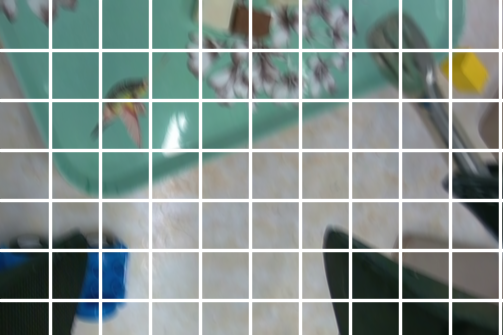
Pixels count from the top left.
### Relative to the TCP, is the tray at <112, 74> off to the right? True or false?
False

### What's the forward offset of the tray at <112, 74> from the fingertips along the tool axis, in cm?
Approx. 17.0 cm

